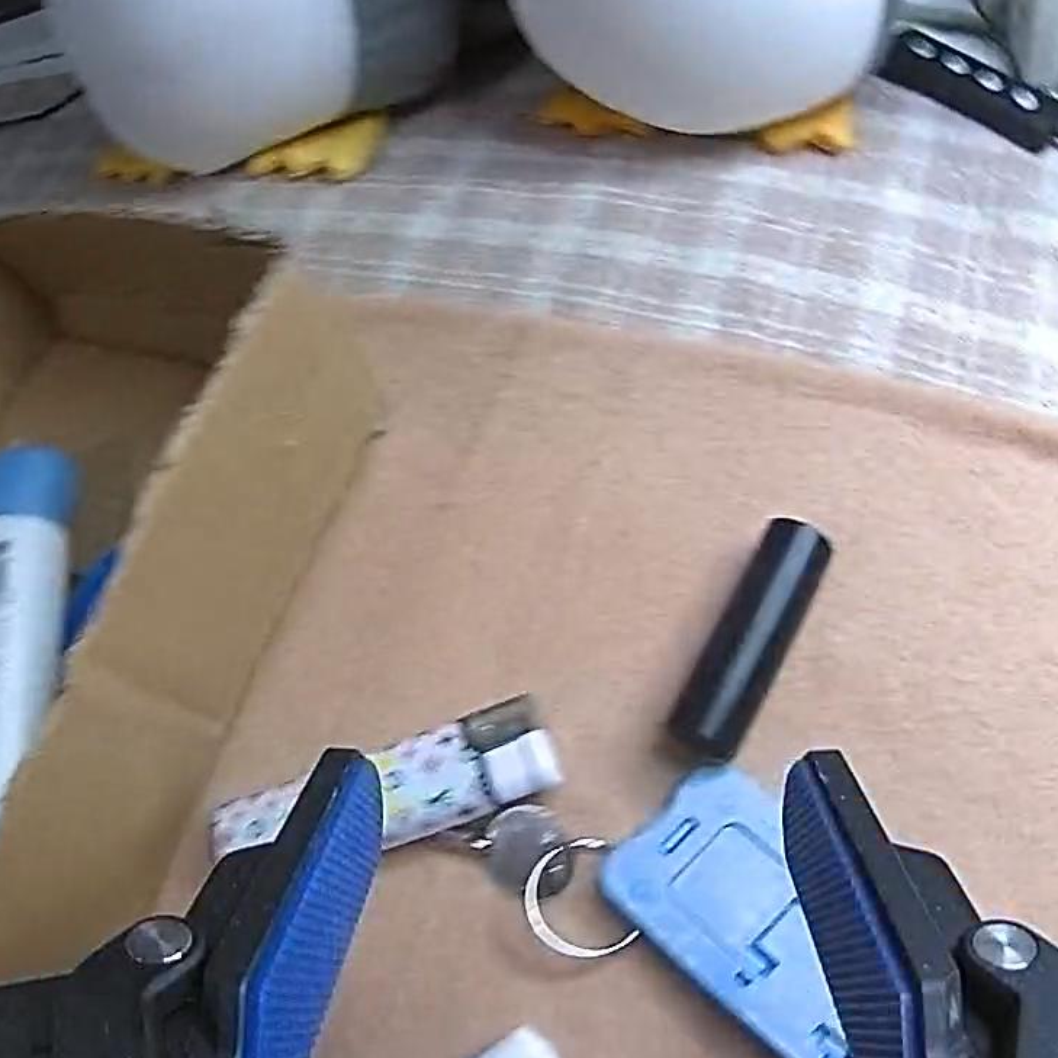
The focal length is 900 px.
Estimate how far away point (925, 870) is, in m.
0.087
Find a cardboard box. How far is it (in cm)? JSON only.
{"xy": [183, 430], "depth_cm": 16.6}
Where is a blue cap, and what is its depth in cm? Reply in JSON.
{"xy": [22, 482], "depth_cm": 21.6}
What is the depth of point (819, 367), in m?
0.221
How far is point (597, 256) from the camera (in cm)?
25.7
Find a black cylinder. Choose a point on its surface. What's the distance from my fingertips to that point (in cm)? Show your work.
Where the fingertips would meet: pixel (585, 790), depth ≈ 12.9 cm
Black cylinder: pixel (732, 679), depth ≈ 17.7 cm
Forward = object depth - fingertip depth = 17.7 - 12.9 = 4.8 cm
Right of the fingertips ≈ 3.0 cm
Down from the fingertips ≈ -0.9 cm
Distance = sqrt(forward^2 + right^2 + down^2) = sqrt(4.8^2 + 3.0^2 + (-0.9)^2) = 5.7 cm
